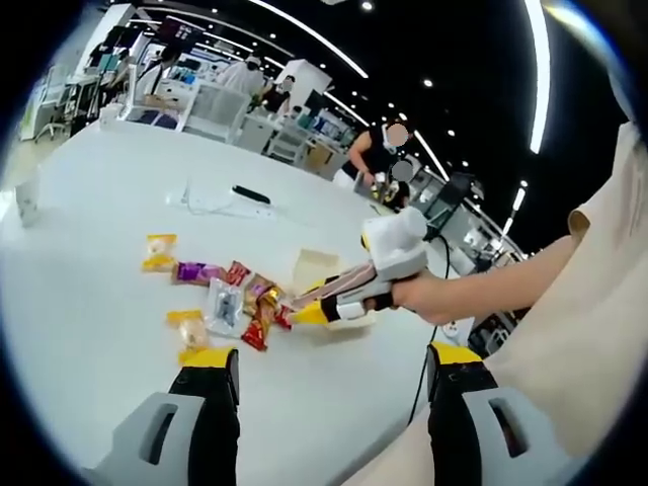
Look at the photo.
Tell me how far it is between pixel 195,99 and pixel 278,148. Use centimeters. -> About 176.8cm
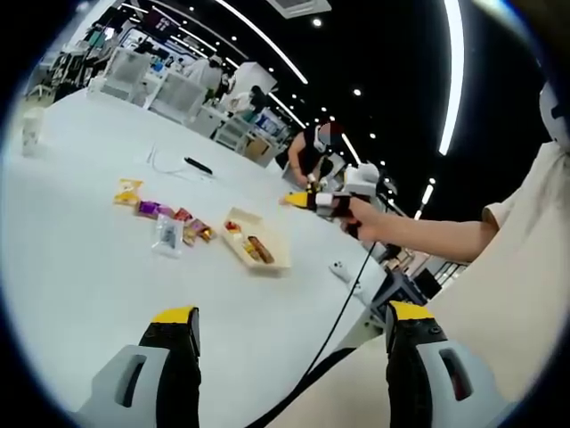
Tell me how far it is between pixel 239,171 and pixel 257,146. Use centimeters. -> About 393.1cm
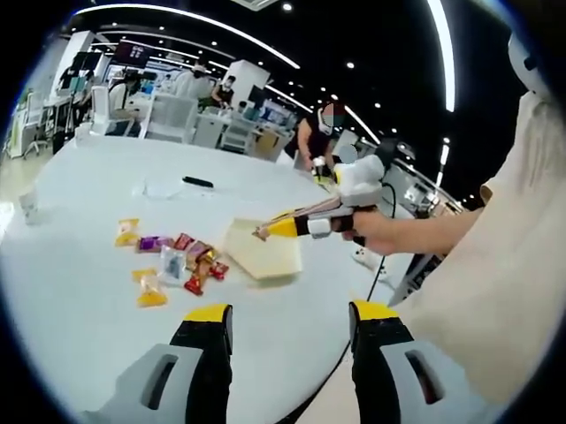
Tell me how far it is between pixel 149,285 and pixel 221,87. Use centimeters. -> About 435.5cm
